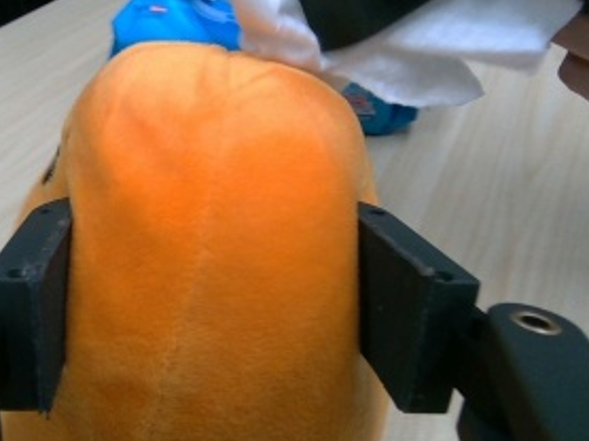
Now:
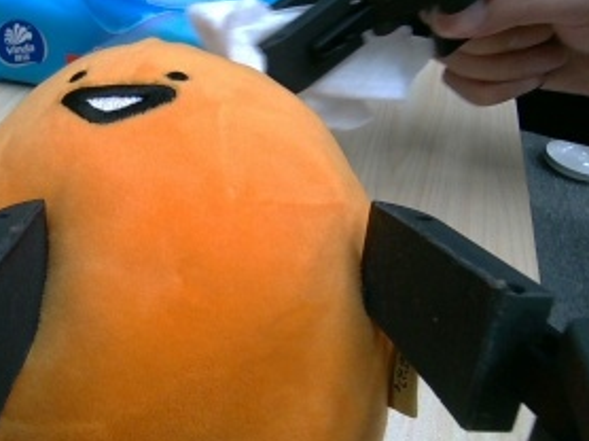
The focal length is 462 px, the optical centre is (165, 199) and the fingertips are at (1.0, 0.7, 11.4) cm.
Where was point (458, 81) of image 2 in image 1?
[586, 73]
